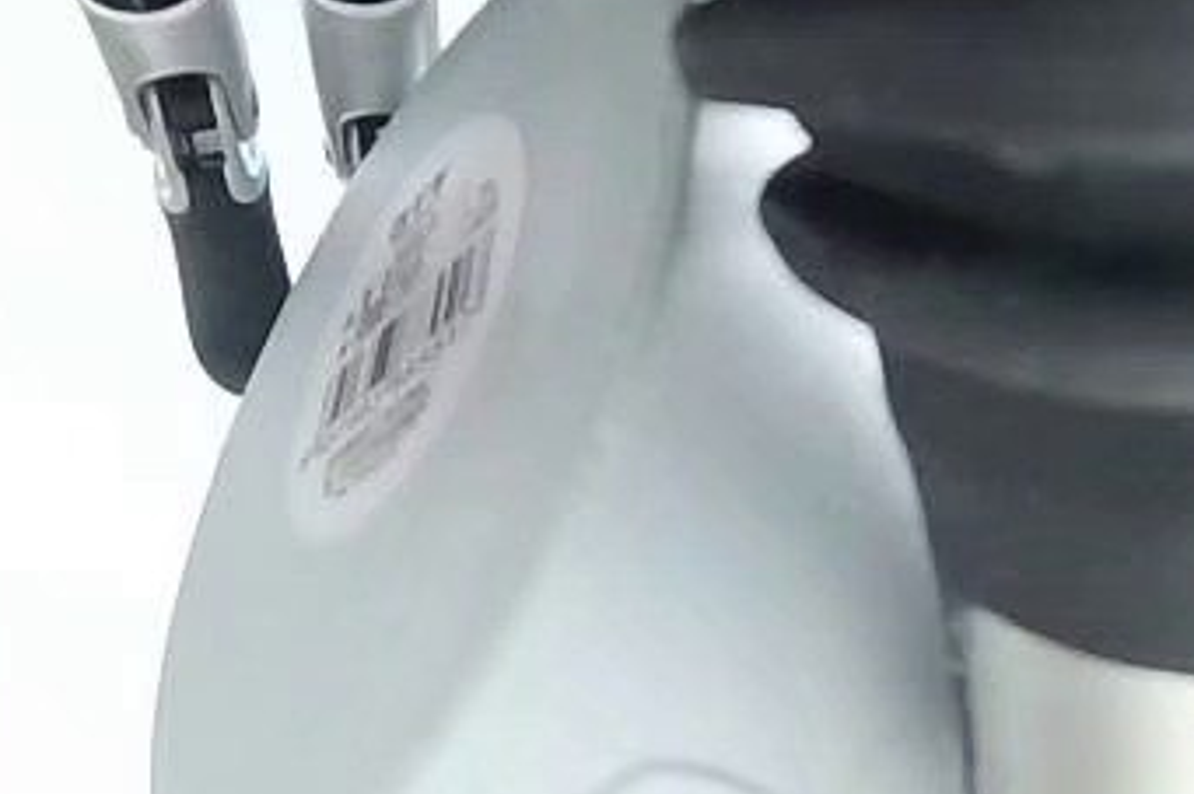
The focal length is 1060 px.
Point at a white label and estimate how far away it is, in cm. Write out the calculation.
Location: (418, 313)
Edge pixels: (317, 540), (503, 121)
Size in the image = sqrt((503 - 317)^2 + (540 - 121)^2) = 458 px
True size: about 4.5 cm
Depth = focal length * true size / size in the image = 1060 * 4.5 / 458 = 10.4 cm
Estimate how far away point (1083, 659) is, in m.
0.07
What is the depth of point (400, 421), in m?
0.10
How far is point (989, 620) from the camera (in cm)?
7.0
